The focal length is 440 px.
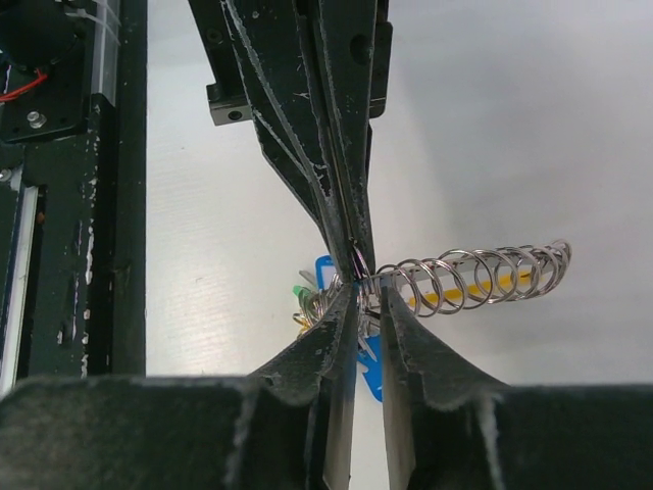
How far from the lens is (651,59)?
340 mm

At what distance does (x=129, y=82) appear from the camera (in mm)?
427

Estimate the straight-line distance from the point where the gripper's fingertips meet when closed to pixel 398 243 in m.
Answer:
0.171

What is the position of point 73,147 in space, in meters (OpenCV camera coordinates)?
(-0.211, -0.082, 0.392)

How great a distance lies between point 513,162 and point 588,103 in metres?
0.086

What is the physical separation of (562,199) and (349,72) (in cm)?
23.4

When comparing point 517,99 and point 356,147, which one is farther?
point 517,99

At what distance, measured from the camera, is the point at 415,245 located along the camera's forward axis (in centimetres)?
31.2

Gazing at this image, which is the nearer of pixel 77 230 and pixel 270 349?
pixel 270 349

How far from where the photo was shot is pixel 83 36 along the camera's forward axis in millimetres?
435

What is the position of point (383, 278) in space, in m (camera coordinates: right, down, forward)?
(0.021, 0.012, 0.158)

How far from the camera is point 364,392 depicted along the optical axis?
279mm

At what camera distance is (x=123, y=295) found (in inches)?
13.57

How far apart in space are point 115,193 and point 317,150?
28.7 centimetres

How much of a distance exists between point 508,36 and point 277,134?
0.995ft

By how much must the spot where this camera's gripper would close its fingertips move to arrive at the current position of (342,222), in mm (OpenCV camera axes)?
(-8, -25, 9)

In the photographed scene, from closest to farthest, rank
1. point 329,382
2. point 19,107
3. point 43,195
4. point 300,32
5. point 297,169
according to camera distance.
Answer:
point 329,382, point 300,32, point 297,169, point 43,195, point 19,107

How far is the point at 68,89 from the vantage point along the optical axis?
0.409 metres

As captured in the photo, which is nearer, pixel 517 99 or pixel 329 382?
pixel 329 382

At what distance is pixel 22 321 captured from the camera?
13.26 inches

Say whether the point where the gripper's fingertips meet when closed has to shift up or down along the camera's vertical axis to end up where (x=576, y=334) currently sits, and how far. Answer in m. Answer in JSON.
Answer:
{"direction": "down", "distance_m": 0.041}

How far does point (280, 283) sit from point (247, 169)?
0.332 ft

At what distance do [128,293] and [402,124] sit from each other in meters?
0.250

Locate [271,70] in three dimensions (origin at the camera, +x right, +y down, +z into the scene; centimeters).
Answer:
(-1.7, -5.5, 14.1)

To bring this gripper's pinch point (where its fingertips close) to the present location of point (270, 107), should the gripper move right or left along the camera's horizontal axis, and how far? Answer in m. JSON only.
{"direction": "left", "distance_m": 0.036}

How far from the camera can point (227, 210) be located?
34.7 cm

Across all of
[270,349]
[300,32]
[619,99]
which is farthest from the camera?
[619,99]
